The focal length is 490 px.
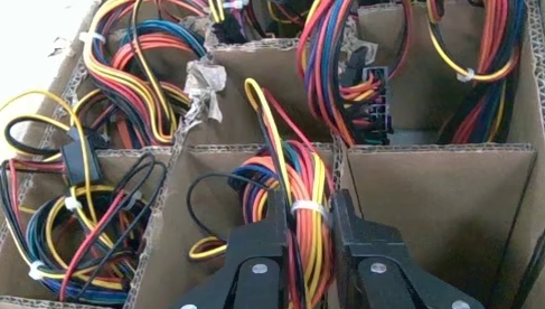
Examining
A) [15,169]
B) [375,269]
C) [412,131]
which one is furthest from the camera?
[412,131]

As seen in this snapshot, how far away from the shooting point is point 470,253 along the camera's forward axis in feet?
0.830

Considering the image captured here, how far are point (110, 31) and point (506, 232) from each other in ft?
0.795

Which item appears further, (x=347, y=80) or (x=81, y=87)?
(x=81, y=87)

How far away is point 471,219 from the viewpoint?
227mm

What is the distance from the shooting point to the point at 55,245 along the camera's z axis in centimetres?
22.1

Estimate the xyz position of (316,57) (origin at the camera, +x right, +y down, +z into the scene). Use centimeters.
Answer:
(1.6, -3.6, 18.5)

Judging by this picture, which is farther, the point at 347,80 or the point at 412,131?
the point at 412,131

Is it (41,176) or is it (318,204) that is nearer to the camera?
(318,204)

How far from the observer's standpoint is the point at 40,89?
266mm

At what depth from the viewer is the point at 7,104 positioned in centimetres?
27.5

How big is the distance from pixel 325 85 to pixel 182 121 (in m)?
0.080

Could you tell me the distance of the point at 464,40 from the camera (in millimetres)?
242

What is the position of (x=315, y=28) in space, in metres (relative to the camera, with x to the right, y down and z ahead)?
(0.016, -0.046, 0.185)

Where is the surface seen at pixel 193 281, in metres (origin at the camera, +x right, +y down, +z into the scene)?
(-0.036, 0.058, 0.217)

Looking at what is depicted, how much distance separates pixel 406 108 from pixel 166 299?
0.180 metres

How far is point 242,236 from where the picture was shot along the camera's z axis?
137 millimetres

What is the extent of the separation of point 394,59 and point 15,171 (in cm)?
18.9

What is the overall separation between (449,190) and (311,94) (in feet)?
0.247

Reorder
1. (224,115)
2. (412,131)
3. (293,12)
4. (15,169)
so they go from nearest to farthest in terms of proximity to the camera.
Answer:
(293,12) → (15,169) → (224,115) → (412,131)

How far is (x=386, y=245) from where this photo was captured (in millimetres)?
131

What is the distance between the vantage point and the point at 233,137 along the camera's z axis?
261mm

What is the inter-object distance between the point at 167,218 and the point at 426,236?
0.131 metres
